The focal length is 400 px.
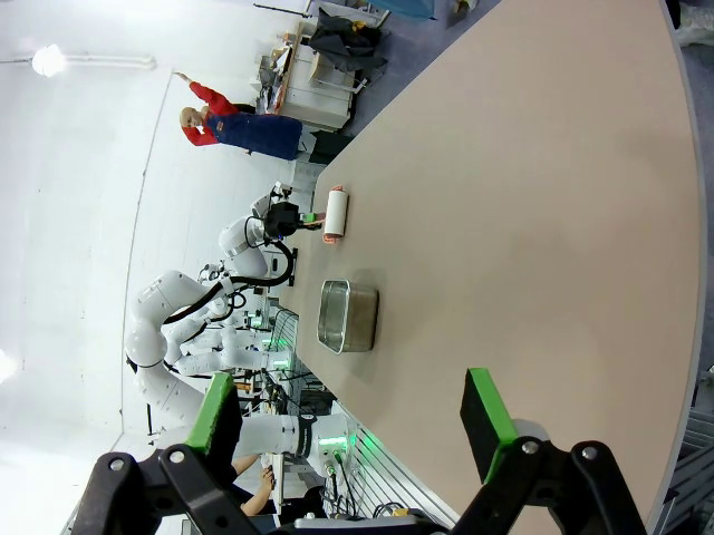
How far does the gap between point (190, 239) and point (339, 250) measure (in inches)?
177.31

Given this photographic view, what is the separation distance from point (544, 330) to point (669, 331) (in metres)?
0.121

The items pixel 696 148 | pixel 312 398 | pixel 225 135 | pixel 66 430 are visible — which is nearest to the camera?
pixel 696 148

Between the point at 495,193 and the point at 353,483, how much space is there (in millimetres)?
933

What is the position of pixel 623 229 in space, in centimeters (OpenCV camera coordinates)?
(19.0, -3.2, 24.8)

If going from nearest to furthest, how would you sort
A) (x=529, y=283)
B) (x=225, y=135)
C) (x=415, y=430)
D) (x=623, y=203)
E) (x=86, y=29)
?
(x=623, y=203) → (x=529, y=283) → (x=415, y=430) → (x=225, y=135) → (x=86, y=29)

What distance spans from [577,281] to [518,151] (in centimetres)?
15.5

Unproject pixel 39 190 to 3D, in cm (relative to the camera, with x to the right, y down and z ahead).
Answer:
(-407.5, -105.9, 395.7)

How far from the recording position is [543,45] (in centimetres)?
33.5

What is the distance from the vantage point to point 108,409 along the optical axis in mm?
4458

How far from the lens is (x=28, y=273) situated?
3.978 m

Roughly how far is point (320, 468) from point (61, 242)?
4863 millimetres

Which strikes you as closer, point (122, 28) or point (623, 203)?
point (623, 203)

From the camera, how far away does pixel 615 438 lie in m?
0.225

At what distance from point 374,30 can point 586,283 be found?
4.138 meters

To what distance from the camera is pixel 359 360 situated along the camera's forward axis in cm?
71.7

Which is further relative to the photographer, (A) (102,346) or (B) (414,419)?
(A) (102,346)

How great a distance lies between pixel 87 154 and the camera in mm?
4191

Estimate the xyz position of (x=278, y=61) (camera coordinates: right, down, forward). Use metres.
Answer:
(-0.956, -2.510, 4.313)

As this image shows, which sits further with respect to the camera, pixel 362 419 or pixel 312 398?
pixel 312 398

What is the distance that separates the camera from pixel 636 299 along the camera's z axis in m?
0.231

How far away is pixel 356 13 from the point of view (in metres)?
3.553

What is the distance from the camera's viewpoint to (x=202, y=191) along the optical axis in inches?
192.23
